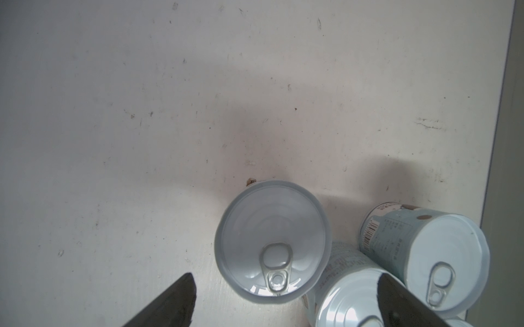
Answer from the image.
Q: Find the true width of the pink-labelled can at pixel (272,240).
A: Best guess: 73 millimeters.
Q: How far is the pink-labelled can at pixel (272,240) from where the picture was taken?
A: Depth: 116 millimeters.
